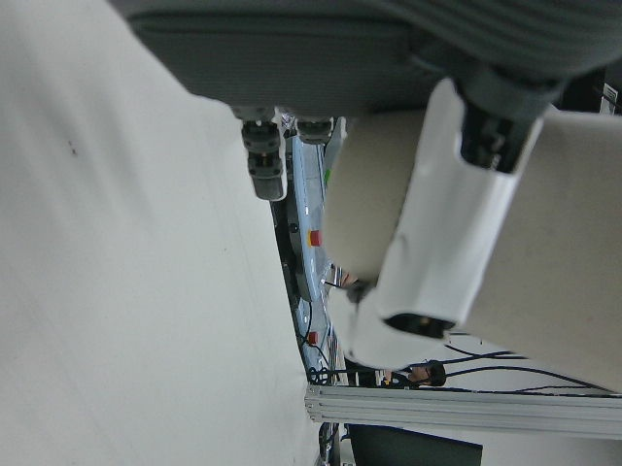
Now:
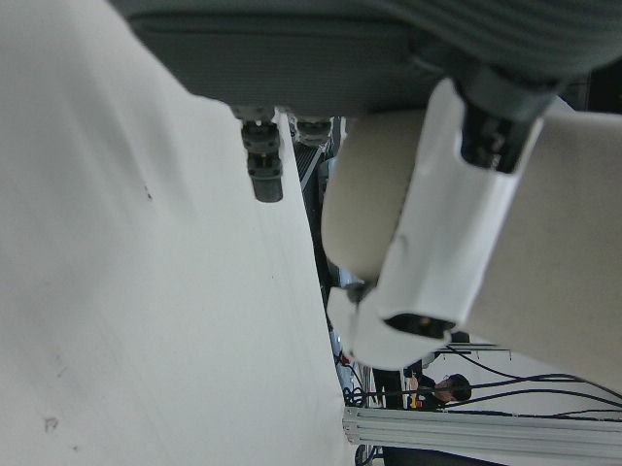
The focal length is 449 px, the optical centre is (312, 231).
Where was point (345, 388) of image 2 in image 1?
[310, 368]
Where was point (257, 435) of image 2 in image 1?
[203, 408]
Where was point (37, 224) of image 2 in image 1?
out of view
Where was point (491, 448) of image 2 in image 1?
[451, 423]
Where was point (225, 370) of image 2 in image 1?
[165, 339]
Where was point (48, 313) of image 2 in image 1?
out of view
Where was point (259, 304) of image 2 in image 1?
[208, 274]
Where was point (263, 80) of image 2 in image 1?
on the gripper
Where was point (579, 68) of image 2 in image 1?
on the gripper
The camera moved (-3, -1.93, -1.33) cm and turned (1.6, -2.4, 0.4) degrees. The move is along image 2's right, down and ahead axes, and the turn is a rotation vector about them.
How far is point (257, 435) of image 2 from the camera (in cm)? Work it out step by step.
Same point in image 1: (203, 408)
Lens distortion: small
Without the rotation = (203, 408) rotated by (-1.6, 2.4, -0.4) degrees = (223, 422)
Disparity in x = 223 - 257 = -34 px
Pixels from centre = 223 - 312 = -89 px
Depth = (focal length * move right - pixels from centre * move ahead) / disparity = (449 * (-3) - (-89) * (-1.33)) / (-34) = (-1347 - 118.37) / (-34) = -1465.37 / (-34) = 43.1 cm
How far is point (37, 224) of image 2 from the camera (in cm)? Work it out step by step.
Same point in image 1: out of view, so can't triangulate
Depth by eye ≈ 20.8 cm
